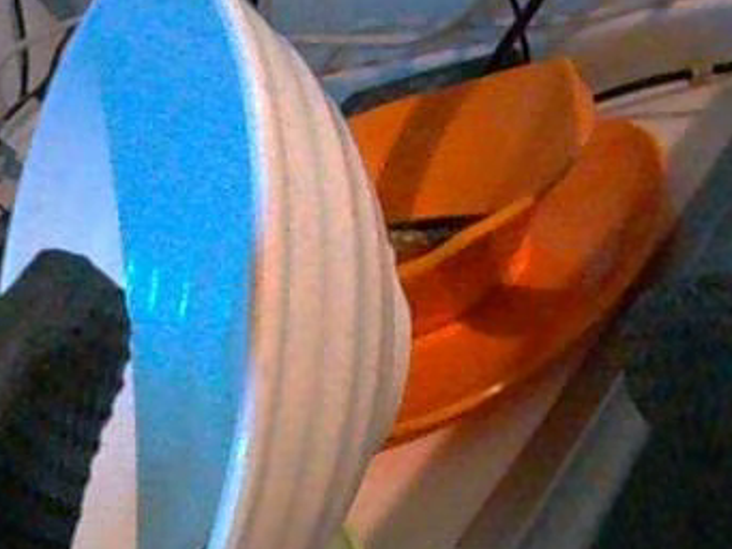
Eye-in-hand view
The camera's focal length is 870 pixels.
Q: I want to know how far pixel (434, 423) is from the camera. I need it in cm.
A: Around 31.4 cm
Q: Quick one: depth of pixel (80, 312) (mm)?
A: Around 90 mm
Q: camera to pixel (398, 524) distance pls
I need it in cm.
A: Around 29.2 cm
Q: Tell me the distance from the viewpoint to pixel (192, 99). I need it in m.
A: Around 0.229 m
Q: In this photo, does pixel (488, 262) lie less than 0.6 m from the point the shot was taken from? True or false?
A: True
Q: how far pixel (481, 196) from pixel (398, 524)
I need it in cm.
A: Around 16.8 cm
